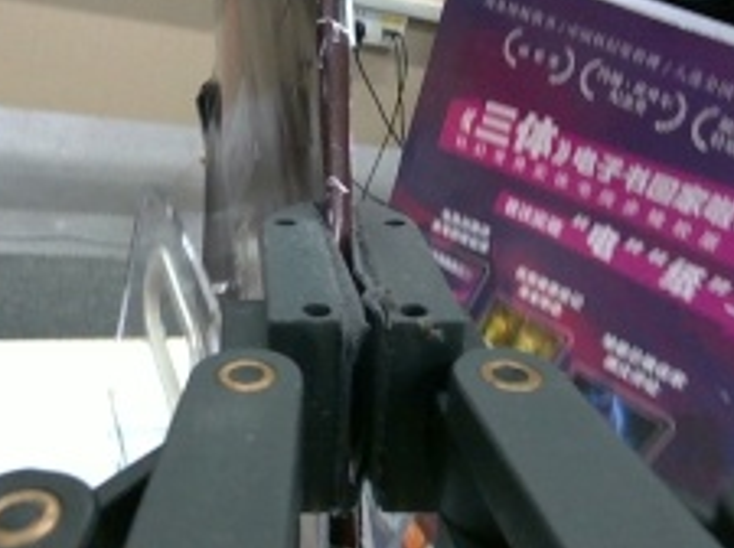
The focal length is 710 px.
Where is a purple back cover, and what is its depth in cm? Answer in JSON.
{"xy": [644, 262], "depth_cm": 25.3}
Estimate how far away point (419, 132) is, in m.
0.327
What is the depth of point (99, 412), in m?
0.379
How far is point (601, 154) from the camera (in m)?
0.264
